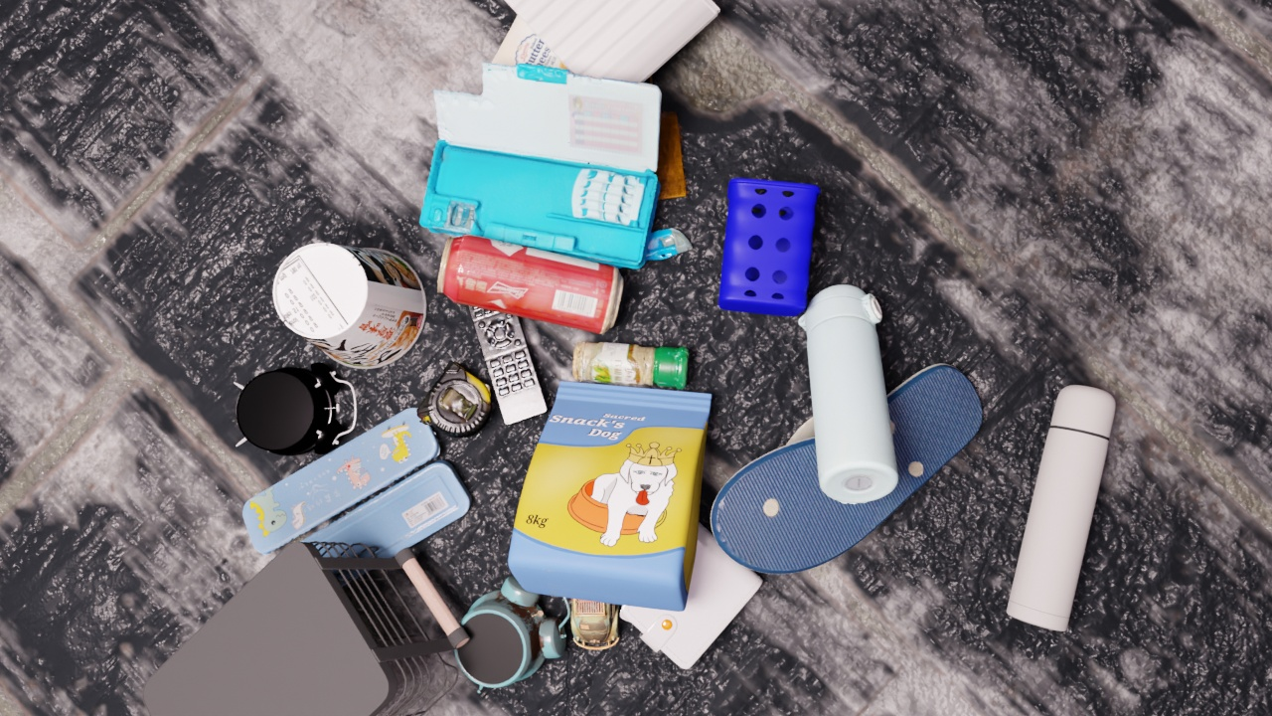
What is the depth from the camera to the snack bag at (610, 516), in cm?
84.4
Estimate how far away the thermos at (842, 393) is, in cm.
81.7
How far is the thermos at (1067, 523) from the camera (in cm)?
84.9
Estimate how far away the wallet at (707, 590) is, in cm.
87.2
